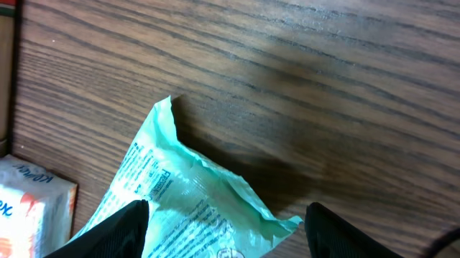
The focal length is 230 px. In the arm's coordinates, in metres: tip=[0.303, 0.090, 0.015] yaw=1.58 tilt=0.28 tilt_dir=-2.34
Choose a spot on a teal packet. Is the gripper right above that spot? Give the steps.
Teal packet: at (213, 221)
Going straight down, the gripper lands at: (227, 213)
Offset right in the image: about -0.005 m
Offset up in the image: about -0.004 m
Image right, in the arm's axes = (cos(yaw), sin(yaw)) = (cos(1.58), sin(1.58)) = (-0.009, 1.000)
Image up, in the arm's axes = (-sin(yaw), cos(yaw)) = (-1.000, -0.009)
Move = offset right * image right + offset up * image up = -0.005 * (-0.009, 1.000) + (-0.004) * (-1.000, -0.009) = (0.004, -0.005) m
Target = tip + move = (0.303, 0.090) + (0.004, -0.005) = (0.307, 0.085) m
Distance to move = sqrt(0.004^2 + (-0.005)^2) = 0.006 m
Lined up (within 0.02 m)? 0.006 < 0.02, so yes
